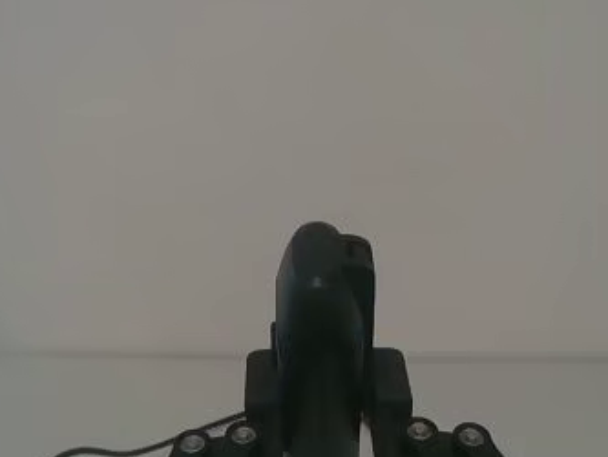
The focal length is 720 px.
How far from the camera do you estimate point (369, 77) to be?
2.003 feet

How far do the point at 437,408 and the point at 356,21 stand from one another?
32.8 cm

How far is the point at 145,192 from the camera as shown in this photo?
2.442 ft

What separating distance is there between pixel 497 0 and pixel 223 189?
1.009 feet

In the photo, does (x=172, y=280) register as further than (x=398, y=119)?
Yes

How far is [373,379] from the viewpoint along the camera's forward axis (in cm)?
16.3

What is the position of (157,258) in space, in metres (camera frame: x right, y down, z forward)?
(-0.158, 0.033, 0.775)

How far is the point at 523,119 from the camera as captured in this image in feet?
1.899

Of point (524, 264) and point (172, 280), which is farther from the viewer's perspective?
point (172, 280)

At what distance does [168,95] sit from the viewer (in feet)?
2.255

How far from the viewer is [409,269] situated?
67.2cm

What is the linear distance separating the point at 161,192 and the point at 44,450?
27.2 centimetres

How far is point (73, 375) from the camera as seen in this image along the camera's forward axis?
0.783 meters

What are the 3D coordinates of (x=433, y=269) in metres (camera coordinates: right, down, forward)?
(0.119, 0.038, 0.663)

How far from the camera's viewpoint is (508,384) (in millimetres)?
607

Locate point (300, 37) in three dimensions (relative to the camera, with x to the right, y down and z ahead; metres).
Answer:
(-0.003, -0.164, 0.618)

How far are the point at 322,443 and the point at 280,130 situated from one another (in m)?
0.518

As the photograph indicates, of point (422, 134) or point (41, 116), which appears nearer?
point (422, 134)

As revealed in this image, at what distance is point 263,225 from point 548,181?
269 mm

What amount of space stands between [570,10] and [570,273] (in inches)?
8.68

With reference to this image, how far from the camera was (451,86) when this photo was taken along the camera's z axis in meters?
0.589
